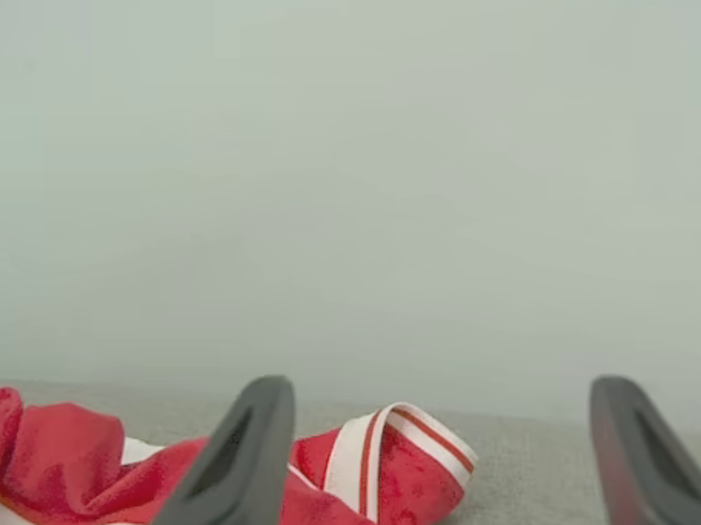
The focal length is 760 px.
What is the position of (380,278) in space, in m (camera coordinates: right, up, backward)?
(0.025, -0.013, -0.622)

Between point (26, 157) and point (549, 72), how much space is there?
43.3 centimetres

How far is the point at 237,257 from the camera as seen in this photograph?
0.647 metres

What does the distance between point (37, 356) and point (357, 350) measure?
30.9cm

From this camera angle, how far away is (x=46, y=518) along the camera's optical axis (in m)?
0.263

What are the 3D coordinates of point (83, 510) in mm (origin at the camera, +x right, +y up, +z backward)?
(-92, -86, -261)

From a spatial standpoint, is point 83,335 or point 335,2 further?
point 83,335

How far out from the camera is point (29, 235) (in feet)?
2.264

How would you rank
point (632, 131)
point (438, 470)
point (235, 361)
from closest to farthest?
point (438, 470)
point (632, 131)
point (235, 361)

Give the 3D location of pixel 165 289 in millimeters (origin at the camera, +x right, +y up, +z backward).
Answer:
(-159, -24, -672)

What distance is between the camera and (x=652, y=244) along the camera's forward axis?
56.3cm

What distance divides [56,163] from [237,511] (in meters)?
0.634

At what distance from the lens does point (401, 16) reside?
0.565m

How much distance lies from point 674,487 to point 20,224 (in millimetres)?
692

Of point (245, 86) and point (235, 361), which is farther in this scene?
point (235, 361)

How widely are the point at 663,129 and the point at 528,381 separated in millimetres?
226

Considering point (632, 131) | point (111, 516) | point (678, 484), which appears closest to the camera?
point (678, 484)

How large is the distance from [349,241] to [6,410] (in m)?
0.362

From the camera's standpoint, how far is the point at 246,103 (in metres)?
0.610

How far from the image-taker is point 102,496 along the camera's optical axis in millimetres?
265

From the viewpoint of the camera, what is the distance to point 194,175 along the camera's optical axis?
63.7 centimetres

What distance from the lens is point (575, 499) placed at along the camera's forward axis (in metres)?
0.341

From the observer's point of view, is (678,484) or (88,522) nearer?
(678,484)
